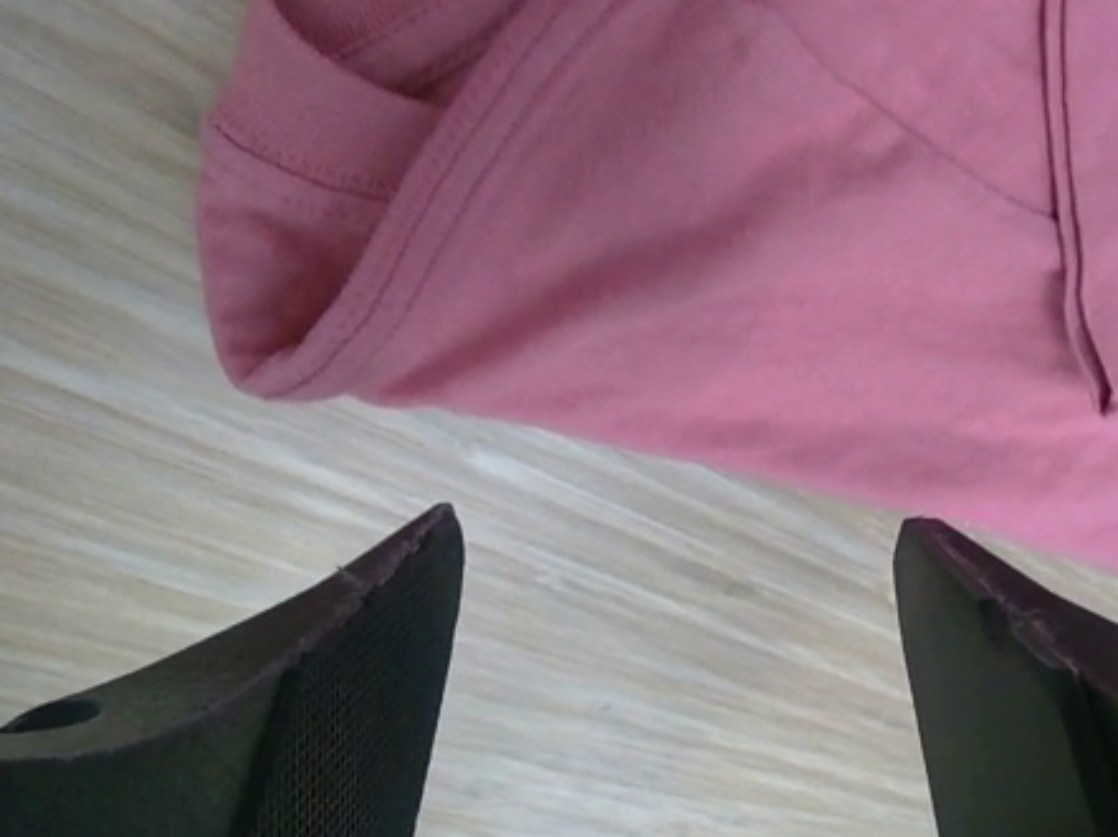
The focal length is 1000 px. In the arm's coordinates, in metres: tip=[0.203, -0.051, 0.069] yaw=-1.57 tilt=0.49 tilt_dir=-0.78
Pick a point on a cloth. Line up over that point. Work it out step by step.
Cloth: at (1023, 170)
Going straight down, the gripper lands at: (581, 361)
Gap right in the image ≈ 0.098 m
Gap up in the image ≈ 0.029 m
Image right, in the arm's axes = (cos(yaw), sin(yaw)) = (cos(-1.57), sin(-1.57)) = (0.001, -1.000)
Image up, in the arm's axes = (-sin(yaw), cos(yaw)) = (1.000, 0.001)
Move = gap right × image right + gap up × image up = 0.098 × (0.001, -1.000) + 0.029 × (1.000, 0.001) = (0.029, -0.098) m
New position = tip + move = (0.203, -0.051) + (0.029, -0.098) = (0.232, -0.149) m
Length of the move = √(0.029² + (-0.098)²) = 0.102 m
Lined up before moving (within 0.02 m)? 0.102 ≥ 0.02, so no
